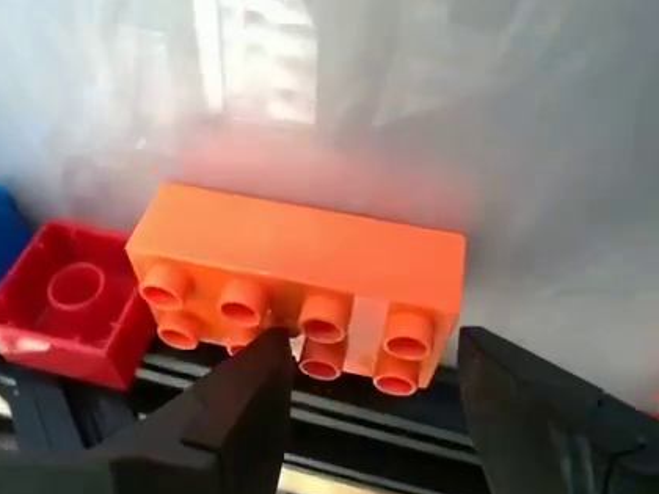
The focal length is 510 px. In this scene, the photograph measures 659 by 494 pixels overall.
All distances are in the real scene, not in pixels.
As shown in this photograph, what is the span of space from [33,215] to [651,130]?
130 mm

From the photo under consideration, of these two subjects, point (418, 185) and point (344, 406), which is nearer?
point (418, 185)

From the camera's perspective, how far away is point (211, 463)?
5.7 centimetres

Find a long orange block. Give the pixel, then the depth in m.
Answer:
(302,279), 0.090 m

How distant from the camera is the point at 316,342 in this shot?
103 mm

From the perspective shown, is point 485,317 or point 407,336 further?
point 485,317

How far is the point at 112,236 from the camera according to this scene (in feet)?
0.378

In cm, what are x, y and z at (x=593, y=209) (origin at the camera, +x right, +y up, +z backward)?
(4.5, 0.6, -8.9)

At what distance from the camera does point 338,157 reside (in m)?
0.091

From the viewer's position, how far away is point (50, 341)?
0.105 meters

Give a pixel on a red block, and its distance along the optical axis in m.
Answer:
[65,301], 0.110 m

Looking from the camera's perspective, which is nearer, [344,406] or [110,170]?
[110,170]

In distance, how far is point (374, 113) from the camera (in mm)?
83

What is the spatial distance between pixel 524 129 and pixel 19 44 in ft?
0.280

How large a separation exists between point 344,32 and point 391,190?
3.1cm

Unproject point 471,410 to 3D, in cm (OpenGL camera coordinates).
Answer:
(2.6, -3.0, -9.3)

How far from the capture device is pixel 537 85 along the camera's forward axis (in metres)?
0.074

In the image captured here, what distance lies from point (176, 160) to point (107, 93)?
0.056ft

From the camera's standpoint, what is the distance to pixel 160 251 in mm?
92
